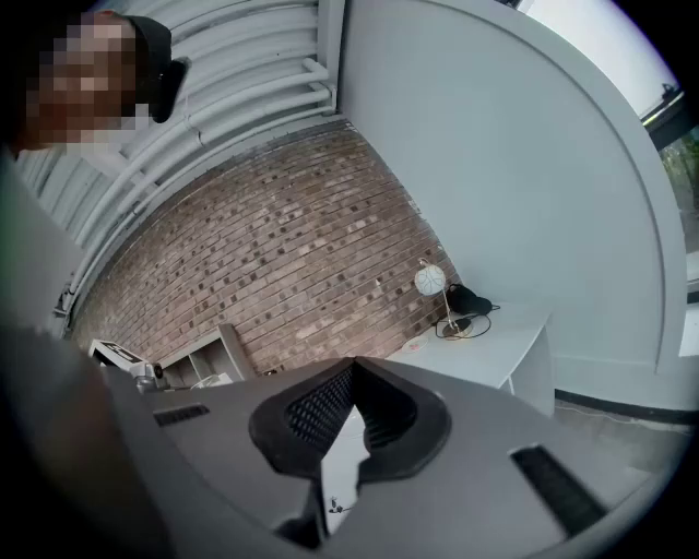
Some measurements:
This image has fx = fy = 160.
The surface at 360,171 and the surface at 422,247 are 68.5 cm apart.
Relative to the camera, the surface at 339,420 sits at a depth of 8.3 cm.
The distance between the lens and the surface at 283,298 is 86.0 cm.
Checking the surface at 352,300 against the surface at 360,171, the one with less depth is the surface at 352,300.
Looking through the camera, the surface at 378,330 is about 89.9 cm away.
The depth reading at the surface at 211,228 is 86.5 cm.
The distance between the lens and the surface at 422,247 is 102.3 cm.
